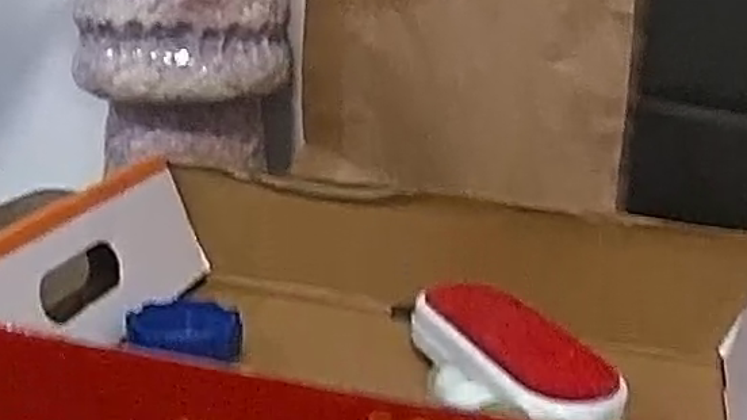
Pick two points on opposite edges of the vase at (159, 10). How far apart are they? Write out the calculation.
True span ≈ 12.6 cm
Opposite edges: (75, 10), (288, 10)
Apparent span = 288 - 75 = 213 px
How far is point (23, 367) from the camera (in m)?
0.331
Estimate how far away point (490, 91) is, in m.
0.528
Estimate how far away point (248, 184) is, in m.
0.528
